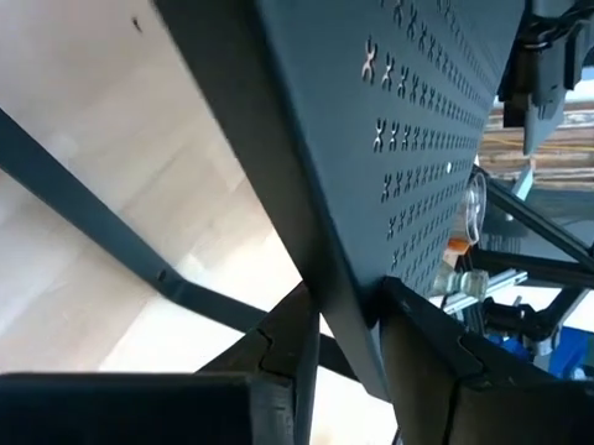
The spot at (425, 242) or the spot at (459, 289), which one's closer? spot at (425, 242)
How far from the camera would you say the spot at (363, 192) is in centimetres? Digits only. 8.7
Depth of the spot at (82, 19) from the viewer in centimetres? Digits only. 18.3
